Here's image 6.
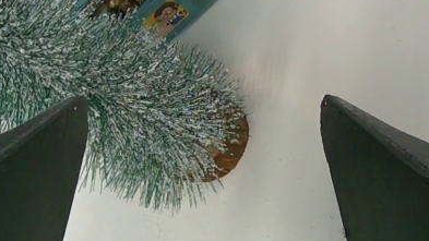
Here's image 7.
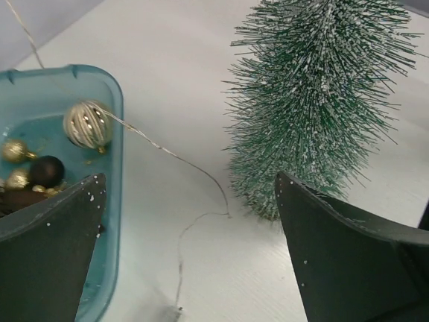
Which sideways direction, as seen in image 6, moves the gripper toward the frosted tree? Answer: left
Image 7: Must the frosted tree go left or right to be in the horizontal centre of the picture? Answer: left
